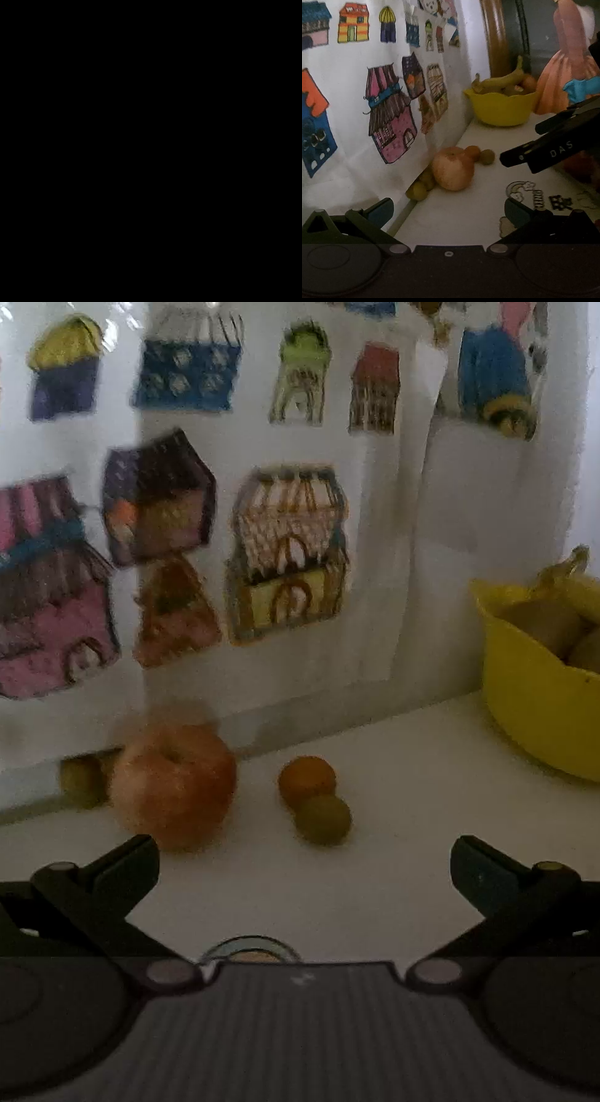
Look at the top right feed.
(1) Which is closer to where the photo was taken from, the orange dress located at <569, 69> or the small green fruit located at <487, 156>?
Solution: The small green fruit
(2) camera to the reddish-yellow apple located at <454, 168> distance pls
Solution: 23 centimetres
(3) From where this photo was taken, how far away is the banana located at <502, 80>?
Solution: 43 centimetres
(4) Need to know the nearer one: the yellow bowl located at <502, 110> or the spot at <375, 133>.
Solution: The spot at <375, 133>
